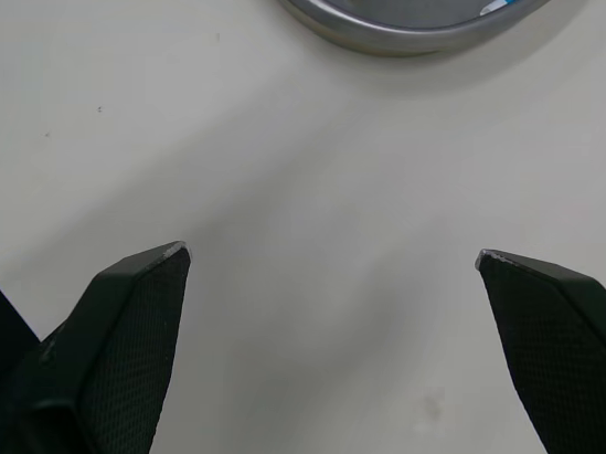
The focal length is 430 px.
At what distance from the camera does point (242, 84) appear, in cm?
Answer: Approximately 15.4 cm
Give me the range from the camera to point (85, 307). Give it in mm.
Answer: Approximately 64 mm
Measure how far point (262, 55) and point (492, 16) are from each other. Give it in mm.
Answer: Approximately 80 mm
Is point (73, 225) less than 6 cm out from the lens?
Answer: No
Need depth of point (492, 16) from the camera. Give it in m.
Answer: Approximately 0.142 m
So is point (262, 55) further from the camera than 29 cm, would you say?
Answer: No
